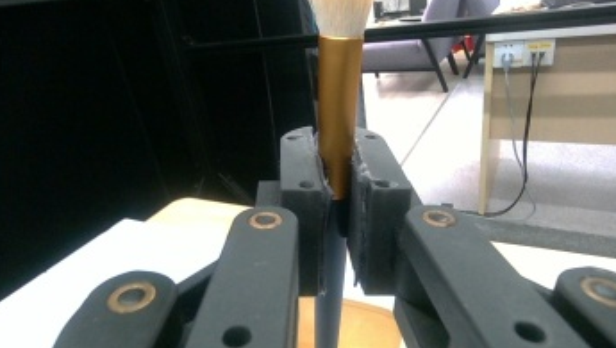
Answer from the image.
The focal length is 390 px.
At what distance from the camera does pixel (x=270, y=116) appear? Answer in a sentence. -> Pixel (x=270, y=116) sits about 1.41 meters away.
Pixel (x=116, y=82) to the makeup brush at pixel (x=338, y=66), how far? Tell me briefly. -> Straight line: 1.36 meters.
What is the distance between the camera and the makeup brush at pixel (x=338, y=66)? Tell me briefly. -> Looks like 0.09 meters.
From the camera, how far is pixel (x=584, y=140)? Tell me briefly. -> Estimated at 1.32 meters.
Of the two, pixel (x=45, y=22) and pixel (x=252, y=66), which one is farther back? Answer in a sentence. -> The more distant is pixel (x=252, y=66).
